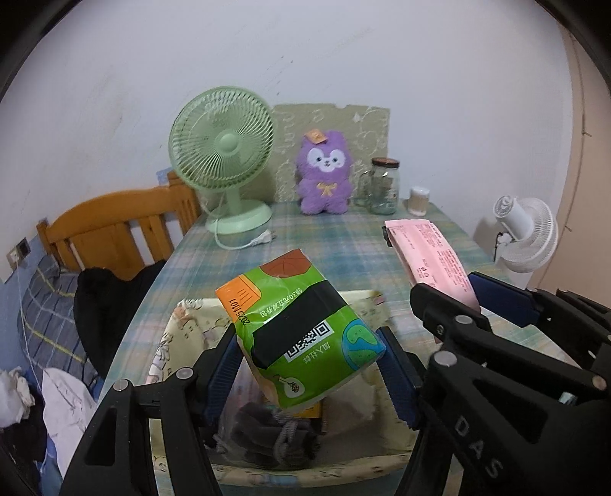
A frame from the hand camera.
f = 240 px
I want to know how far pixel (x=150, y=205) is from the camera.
About 0.586 m.

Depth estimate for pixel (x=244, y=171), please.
About 0.431 m.

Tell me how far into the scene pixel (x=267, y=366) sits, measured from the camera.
About 0.093 m.

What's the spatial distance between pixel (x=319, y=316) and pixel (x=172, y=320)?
About 0.151 m.

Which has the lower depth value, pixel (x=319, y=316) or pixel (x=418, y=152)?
Pixel (x=319, y=316).

